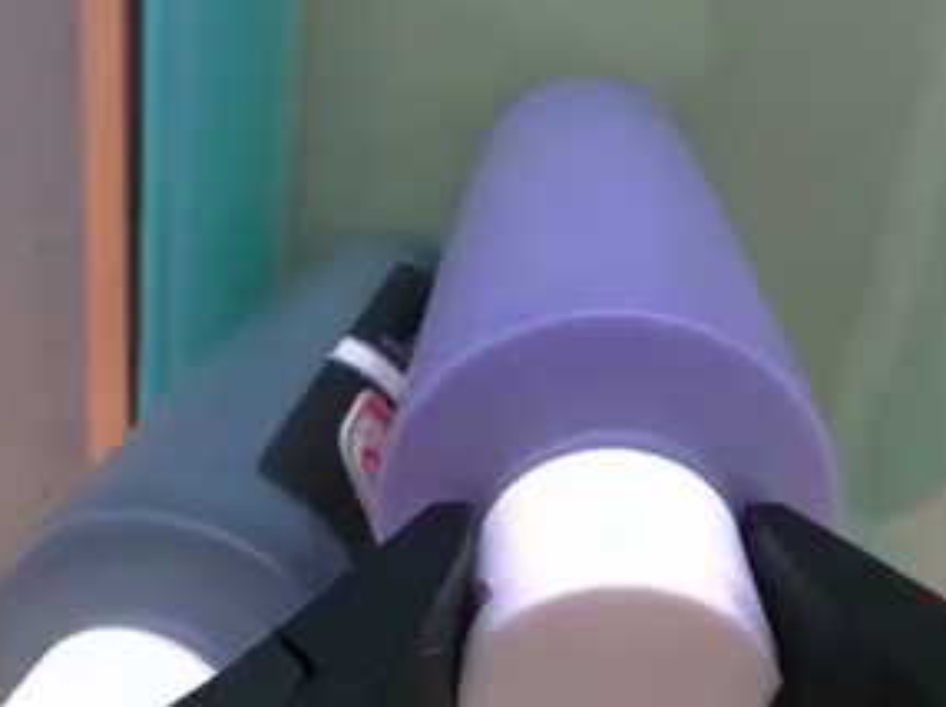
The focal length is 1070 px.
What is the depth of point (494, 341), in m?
0.105
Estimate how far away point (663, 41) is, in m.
0.228
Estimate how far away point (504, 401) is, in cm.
10.6
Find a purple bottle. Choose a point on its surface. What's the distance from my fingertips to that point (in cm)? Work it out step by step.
Where the fingertips would meet: at (602, 551), depth ≈ 11.0 cm
Purple bottle: at (606, 417), depth ≈ 10.5 cm
Forward = object depth - fingertip depth = 10.5 - 11.0 = -0.5 cm
Right of the fingertips ≈ 0.0 cm
Down from the fingertips ≈ -1.4 cm
Distance = √(forward² + right² + down²) = √((-0.5)² + 0.0² + (-1.4)²) = 1.5 cm
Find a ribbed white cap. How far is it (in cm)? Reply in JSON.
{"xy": [620, 672], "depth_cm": 8.8}
